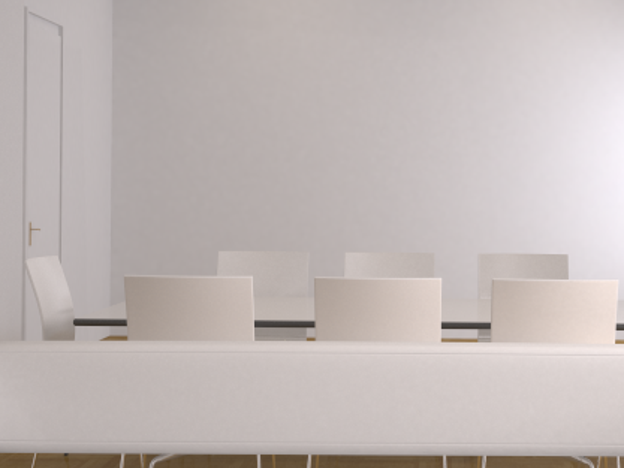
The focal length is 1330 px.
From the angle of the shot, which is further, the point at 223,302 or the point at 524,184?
the point at 524,184

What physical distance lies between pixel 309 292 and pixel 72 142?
240 cm

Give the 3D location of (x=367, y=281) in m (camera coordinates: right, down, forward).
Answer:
(0.21, 0.18, 4.90)

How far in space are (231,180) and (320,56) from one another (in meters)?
1.30

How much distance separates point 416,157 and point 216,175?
67.4 inches

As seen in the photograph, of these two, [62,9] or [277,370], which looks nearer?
[277,370]

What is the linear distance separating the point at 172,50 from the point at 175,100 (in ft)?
1.42

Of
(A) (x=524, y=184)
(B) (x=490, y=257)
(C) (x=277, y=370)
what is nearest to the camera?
(C) (x=277, y=370)

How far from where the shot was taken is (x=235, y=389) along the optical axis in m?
3.31

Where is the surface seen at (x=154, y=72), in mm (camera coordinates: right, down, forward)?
(-1319, -1374, 11491)

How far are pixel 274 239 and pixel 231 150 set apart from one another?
2.78ft

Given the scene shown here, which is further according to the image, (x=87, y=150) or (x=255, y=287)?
(x=87, y=150)

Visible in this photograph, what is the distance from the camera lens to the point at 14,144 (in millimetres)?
8431

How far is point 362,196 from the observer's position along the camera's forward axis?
11362mm

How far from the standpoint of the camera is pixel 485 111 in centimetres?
1124

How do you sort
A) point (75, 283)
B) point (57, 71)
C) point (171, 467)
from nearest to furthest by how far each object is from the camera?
1. point (171, 467)
2. point (57, 71)
3. point (75, 283)

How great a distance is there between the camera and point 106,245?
11.5 m

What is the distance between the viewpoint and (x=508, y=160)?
1123 centimetres

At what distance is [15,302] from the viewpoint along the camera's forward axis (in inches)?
335

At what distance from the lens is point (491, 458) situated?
6.19 m

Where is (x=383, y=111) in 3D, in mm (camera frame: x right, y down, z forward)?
(614, -1047, 11318)

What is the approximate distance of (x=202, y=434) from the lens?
3308 mm

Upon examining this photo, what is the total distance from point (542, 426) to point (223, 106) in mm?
8465
